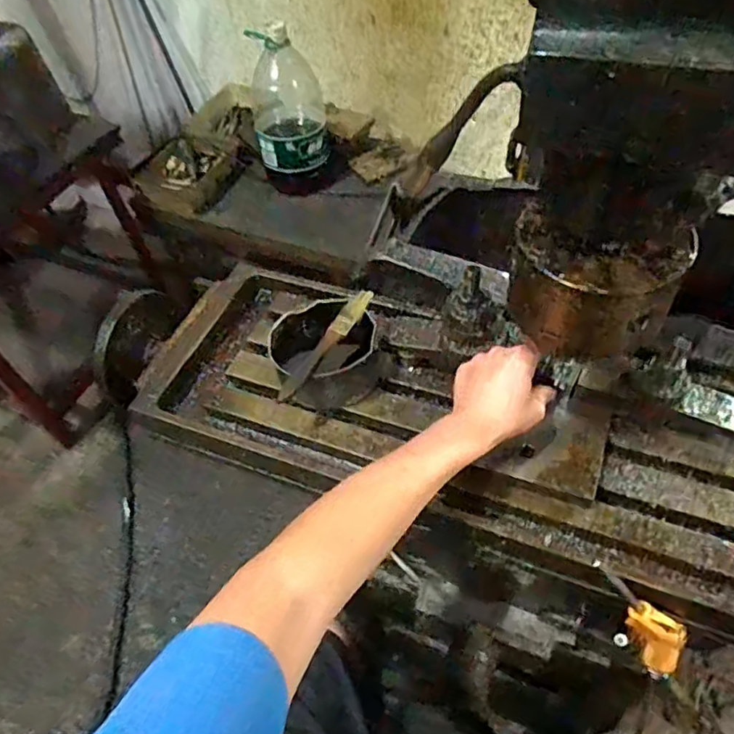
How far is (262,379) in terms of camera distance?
0.626 metres

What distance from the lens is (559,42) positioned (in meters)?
0.291

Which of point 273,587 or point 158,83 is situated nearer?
point 273,587

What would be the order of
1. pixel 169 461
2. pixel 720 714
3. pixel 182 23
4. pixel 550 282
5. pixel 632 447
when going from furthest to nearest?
pixel 182 23, pixel 169 461, pixel 720 714, pixel 632 447, pixel 550 282

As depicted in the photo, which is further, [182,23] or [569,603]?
[182,23]

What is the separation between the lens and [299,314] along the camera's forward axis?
61.1 centimetres

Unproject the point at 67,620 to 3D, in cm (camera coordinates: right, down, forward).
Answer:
(-78.3, 66.5, 147.3)

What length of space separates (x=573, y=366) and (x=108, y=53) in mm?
2025

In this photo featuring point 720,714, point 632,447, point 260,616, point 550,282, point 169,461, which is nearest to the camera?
point 260,616

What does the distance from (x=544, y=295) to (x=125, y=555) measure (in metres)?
1.459

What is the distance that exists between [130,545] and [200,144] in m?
1.102

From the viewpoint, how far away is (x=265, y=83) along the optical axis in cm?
142.4

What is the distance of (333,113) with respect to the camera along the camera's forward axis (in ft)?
5.448

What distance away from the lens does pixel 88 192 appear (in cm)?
237.7

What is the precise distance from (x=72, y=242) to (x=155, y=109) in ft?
2.476

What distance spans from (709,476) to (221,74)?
1.934 m

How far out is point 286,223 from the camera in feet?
5.338

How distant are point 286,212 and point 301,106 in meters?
0.262

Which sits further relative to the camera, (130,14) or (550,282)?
(130,14)

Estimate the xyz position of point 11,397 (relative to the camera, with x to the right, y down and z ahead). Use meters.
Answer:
(-1.058, 0.096, 1.726)

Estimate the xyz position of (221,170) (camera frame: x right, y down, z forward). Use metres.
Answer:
(-0.400, -0.537, 1.640)

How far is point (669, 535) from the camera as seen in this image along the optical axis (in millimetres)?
483

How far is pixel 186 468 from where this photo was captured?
61.84 inches
